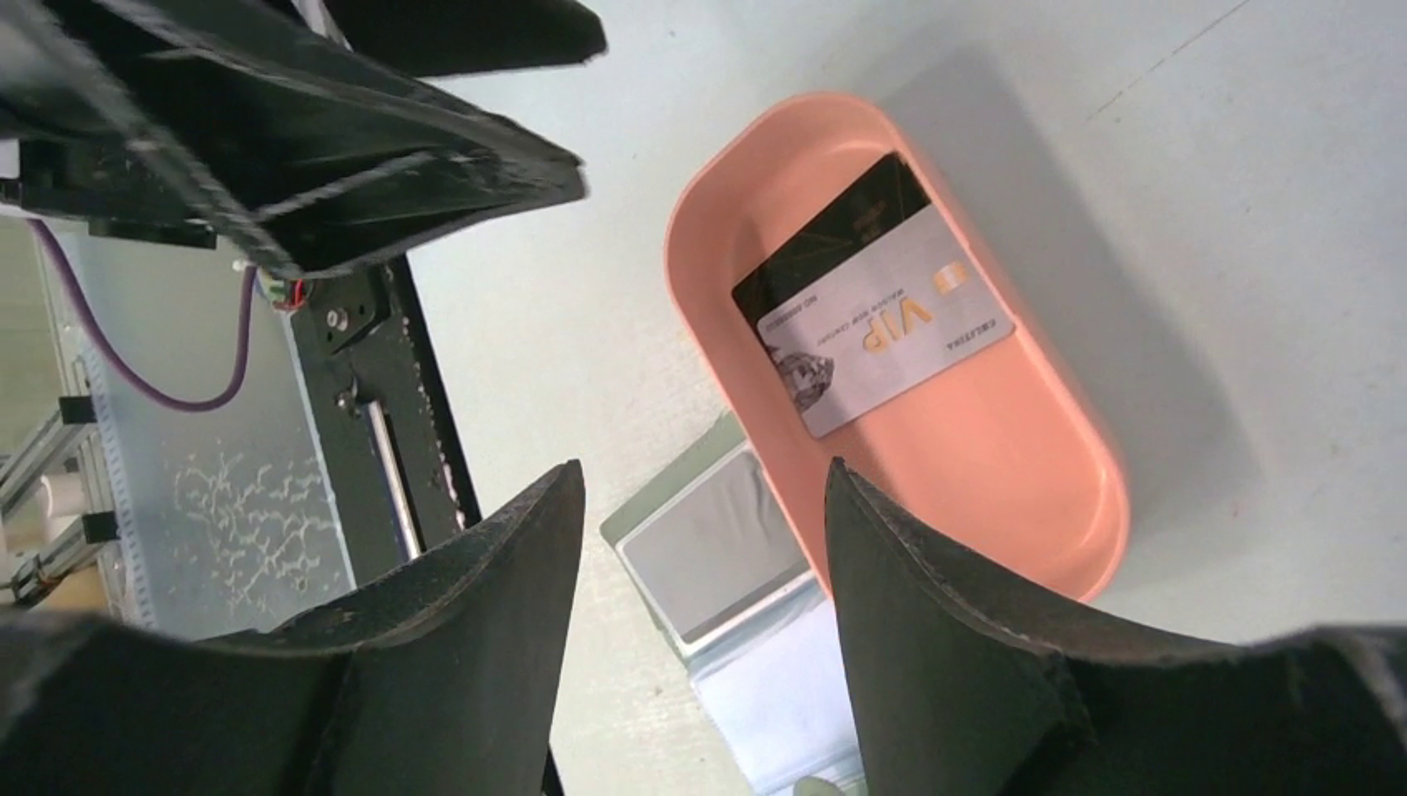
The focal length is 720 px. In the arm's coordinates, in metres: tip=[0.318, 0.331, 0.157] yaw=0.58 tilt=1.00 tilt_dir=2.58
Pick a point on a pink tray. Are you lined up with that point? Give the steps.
Pink tray: pixel (984, 448)
Spot straight below the gripper: (902, 437)
Error right in the image ≈ 0.029 m
Error up in the image ≈ -0.003 m
Image right, in the arm's axes = (cos(yaw), sin(yaw)) = (cos(0.58), sin(0.58)) = (0.836, 0.548)
Image up, in the arm's axes = (-sin(yaw), cos(yaw)) = (-0.548, 0.836)
Move = error right × image right + error up × image up = 0.029 × (0.836, 0.548) + (-0.003) × (-0.548, 0.836) = (0.026, 0.013) m
Goal = tip + move = (0.318, 0.331) + (0.026, 0.013) = (0.344, 0.344) m
Distance to move = √(0.026² + 0.013²) = 0.029 m
Lined up (within 0.02 m)? 0.029 ≥ 0.02, so no
